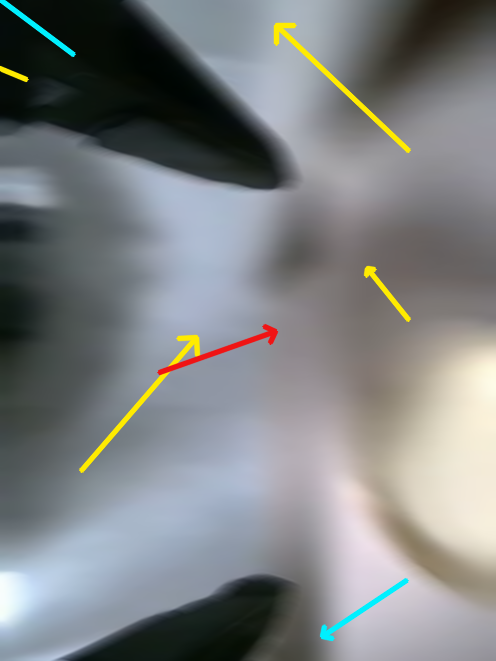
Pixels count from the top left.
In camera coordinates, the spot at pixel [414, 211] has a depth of 340 mm.
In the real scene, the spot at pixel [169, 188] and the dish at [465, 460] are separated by 612 mm, point to point.
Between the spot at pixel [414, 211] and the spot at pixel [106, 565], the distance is 554 mm.
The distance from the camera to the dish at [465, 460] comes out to 303 mm.
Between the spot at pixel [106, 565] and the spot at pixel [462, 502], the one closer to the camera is the spot at pixel [462, 502].
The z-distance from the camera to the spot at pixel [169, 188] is 782 mm.
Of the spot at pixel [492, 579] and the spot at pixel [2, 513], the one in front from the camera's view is the spot at pixel [492, 579].
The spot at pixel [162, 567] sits 644 mm from the camera.
